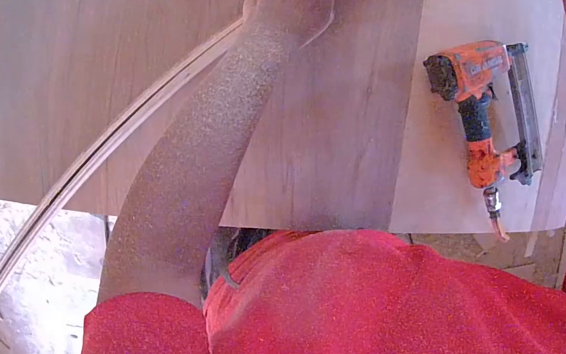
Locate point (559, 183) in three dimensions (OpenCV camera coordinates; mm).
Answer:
(478, 16, 509)

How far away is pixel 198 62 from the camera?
374 millimetres

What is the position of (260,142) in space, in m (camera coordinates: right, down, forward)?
(-0.027, -0.041, 0.447)

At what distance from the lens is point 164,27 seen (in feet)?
1.31

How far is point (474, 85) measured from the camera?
39.1 cm

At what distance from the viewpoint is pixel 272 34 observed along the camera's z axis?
32.4 centimetres

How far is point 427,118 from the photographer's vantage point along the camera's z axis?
17.94 inches

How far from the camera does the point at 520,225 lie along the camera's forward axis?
51.6cm

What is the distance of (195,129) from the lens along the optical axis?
28.2 cm

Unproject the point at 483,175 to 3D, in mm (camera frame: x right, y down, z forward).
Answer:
(267, -1, 439)

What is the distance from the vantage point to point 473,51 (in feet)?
1.26

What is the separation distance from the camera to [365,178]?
1.535ft
